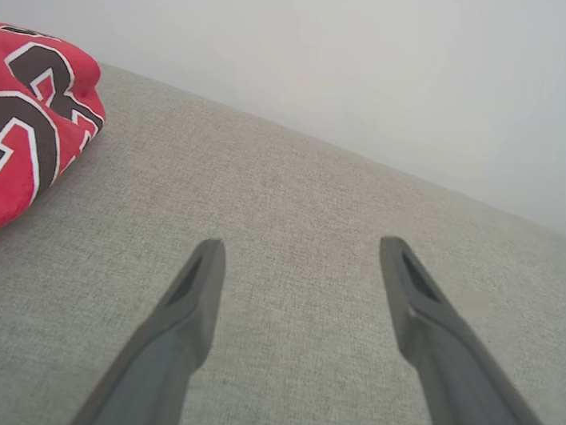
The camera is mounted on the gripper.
Which object lies further away from the lens, the surface at x=360, y=238 or the surface at x=186, y=5?
Answer: The surface at x=186, y=5 lies farther out.
Please identify which of the surface at x=176, y=163 and the surface at x=384, y=356 is nearest the camera.
Answer: Looks like the surface at x=384, y=356.
Report the depth value at the surface at x=378, y=49.
Answer: About 508 mm.
I'd like the distance from the camera to the surface at x=130, y=218.
Answer: Estimated at 246 mm.
Please report the distance between the lens and the surface at x=253, y=237.
Answer: I'd say 263 mm.
Estimate the real-world distance between the surface at x=130, y=218 and the surface at x=360, y=238.
Answer: Just about 159 mm.
